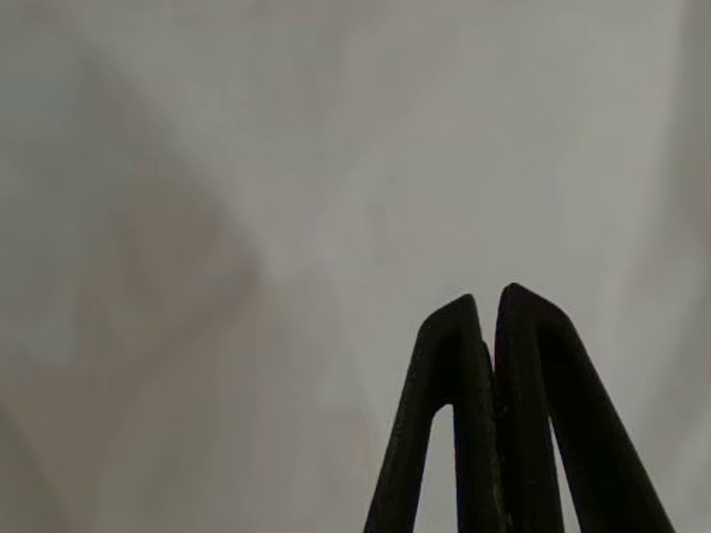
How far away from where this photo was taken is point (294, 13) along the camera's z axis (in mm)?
193

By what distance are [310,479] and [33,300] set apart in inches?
2.93

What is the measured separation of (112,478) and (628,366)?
12.0cm

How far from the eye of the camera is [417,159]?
19.0 centimetres

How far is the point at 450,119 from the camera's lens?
7.74 inches

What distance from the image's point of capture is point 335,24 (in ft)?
0.64

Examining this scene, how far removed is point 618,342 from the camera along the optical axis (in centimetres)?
21.5

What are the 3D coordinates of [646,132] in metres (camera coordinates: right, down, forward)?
(0.073, -0.033, 0.233)

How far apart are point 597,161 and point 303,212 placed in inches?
3.15

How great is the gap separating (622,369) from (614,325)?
0.01m

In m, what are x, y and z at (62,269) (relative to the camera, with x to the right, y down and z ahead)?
(-0.061, 0.001, 0.196)

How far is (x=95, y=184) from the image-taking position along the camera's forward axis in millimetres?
187

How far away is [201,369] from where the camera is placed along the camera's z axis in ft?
0.57

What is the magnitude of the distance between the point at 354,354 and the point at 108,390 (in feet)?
0.17

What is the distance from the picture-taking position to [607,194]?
0.22 meters

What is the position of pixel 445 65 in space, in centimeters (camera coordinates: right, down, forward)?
(1.9, -4.2, 20.1)

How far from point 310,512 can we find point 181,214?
0.204 ft

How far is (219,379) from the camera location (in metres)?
0.17
